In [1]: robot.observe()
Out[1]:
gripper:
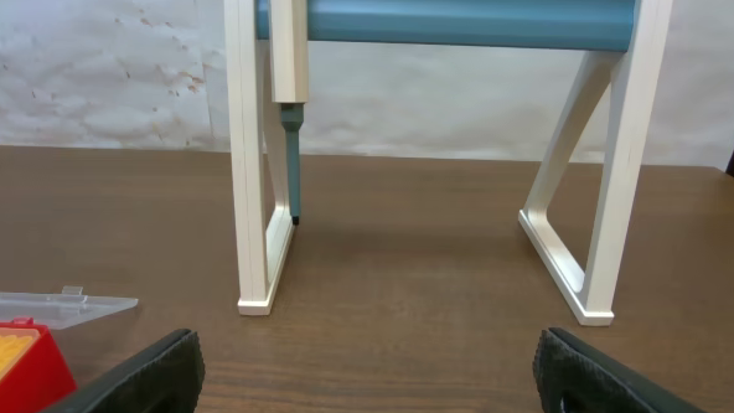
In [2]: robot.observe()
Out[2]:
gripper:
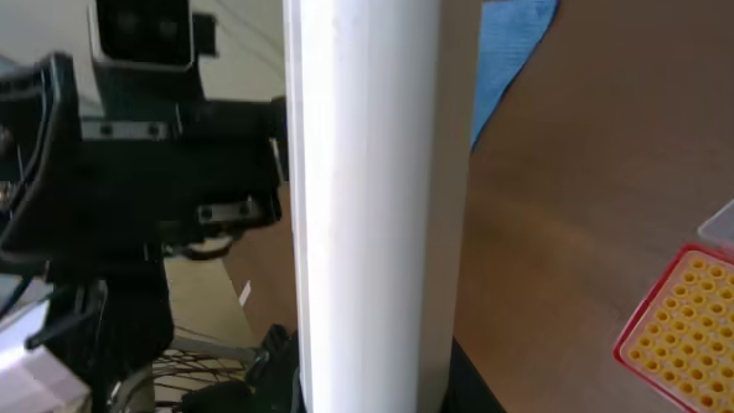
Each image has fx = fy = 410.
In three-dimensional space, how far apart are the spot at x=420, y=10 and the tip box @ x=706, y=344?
257 millimetres
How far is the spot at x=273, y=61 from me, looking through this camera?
1515 millimetres
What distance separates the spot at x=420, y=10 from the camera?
50 millimetres
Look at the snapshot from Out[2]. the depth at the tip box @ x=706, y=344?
213 millimetres
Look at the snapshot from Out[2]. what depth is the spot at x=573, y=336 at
317 millimetres
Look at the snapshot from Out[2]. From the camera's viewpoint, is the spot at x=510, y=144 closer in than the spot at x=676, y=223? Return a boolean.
False
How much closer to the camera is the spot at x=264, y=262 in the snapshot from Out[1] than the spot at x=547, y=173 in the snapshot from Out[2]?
64 millimetres
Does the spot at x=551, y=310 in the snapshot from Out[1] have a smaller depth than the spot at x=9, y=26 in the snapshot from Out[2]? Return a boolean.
True
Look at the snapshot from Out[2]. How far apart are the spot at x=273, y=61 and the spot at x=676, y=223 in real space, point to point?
1457 millimetres
